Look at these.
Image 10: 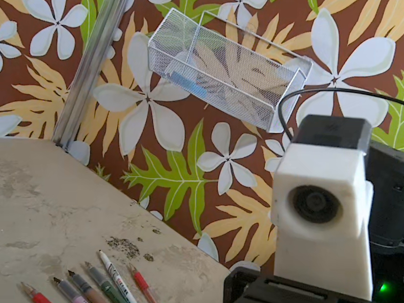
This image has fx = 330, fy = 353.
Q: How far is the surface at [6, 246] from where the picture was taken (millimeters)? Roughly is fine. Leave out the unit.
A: 446
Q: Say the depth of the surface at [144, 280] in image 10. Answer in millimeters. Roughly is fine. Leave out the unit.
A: 491
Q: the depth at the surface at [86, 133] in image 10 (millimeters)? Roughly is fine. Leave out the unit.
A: 873
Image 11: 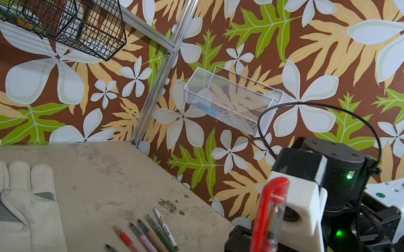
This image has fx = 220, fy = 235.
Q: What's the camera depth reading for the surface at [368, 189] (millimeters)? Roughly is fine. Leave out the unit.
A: 297
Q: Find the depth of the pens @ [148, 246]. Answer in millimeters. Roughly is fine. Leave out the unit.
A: 427
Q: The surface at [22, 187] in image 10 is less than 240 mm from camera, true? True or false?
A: false
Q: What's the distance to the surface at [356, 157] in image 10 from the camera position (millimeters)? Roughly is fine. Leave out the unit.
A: 115
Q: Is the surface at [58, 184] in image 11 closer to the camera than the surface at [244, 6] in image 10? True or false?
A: true
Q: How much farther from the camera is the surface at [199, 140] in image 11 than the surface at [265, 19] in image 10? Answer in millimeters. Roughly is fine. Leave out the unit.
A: 132
